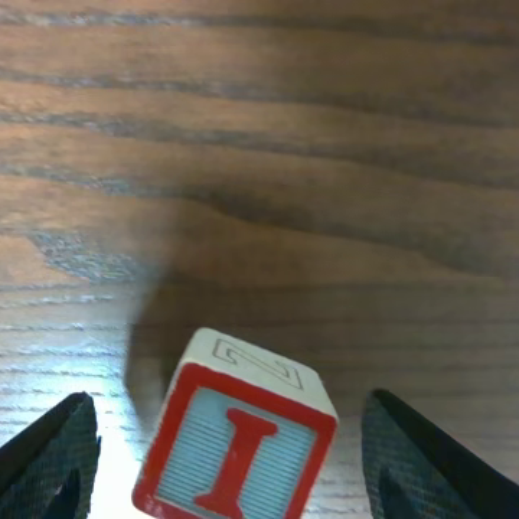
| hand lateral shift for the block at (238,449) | 3 millimetres to the right |
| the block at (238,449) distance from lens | 82 millimetres |
